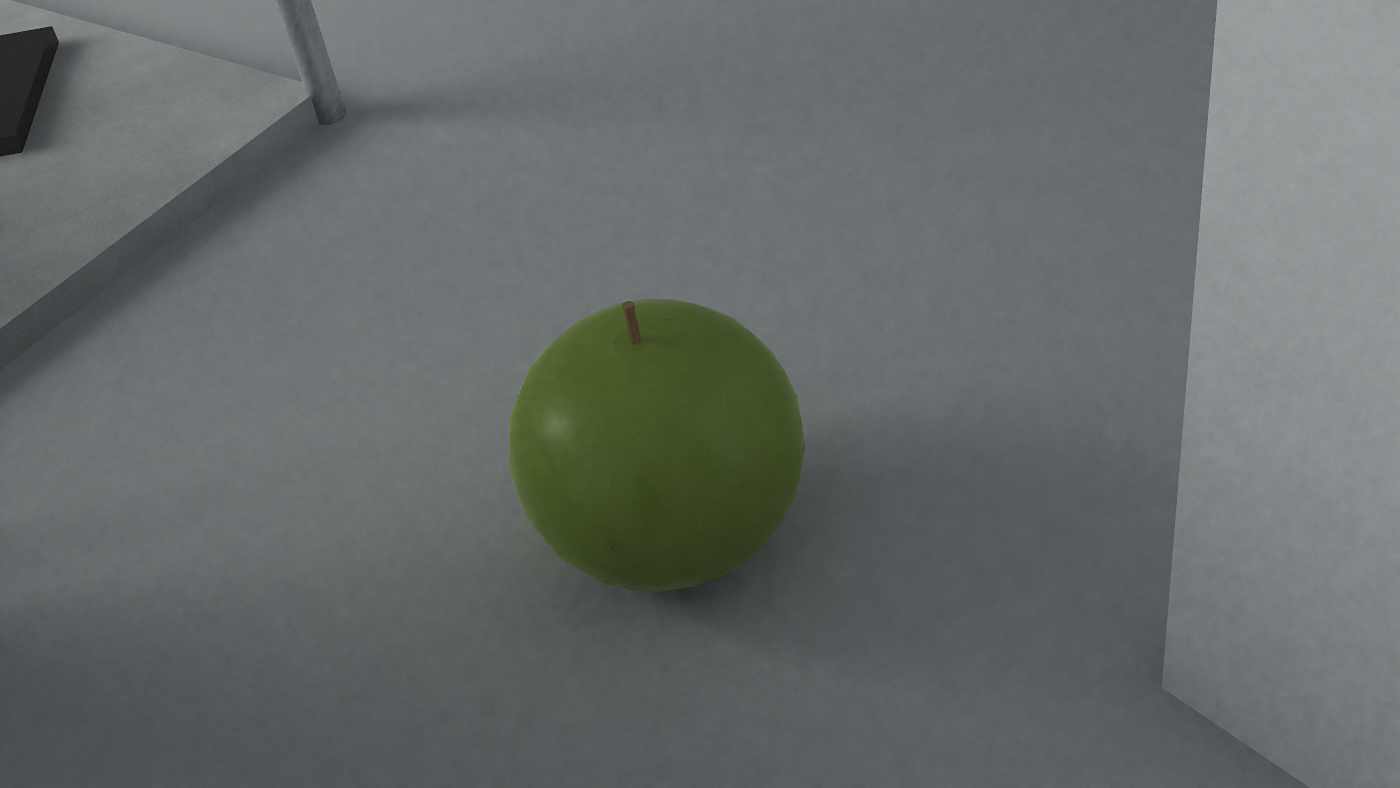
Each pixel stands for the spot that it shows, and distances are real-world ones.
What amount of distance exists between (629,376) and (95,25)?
35.7 centimetres

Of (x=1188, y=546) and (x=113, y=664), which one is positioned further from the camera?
(x=113, y=664)

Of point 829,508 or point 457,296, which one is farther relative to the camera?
point 457,296

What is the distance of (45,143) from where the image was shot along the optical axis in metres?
0.564

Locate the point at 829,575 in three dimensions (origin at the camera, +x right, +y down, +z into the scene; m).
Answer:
(0.030, 0.042, 0.394)

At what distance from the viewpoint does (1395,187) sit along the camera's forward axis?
0.799 ft

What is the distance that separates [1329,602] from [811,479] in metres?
0.144

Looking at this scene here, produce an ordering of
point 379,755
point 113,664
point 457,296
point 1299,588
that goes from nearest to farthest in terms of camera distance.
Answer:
point 1299,588 → point 379,755 → point 113,664 → point 457,296

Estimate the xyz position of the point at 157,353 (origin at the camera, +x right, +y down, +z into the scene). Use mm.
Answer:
(-156, -12, 490)

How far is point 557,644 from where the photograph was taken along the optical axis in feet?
1.276

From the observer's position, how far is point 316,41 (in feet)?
1.812

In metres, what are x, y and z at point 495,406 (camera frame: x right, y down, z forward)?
(-0.054, 0.003, 0.453)

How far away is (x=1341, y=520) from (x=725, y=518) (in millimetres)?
127

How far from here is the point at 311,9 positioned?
21.53 inches

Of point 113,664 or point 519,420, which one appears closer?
point 519,420

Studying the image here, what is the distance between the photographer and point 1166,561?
15.11 inches

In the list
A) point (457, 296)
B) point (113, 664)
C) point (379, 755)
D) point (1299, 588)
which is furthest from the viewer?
point (457, 296)

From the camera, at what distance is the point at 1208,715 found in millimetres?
350

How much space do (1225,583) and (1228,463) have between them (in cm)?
3.1

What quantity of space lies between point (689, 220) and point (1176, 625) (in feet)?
0.700

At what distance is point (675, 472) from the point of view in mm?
356

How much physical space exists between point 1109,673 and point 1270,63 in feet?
0.514

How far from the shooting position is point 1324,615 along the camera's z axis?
30.5cm
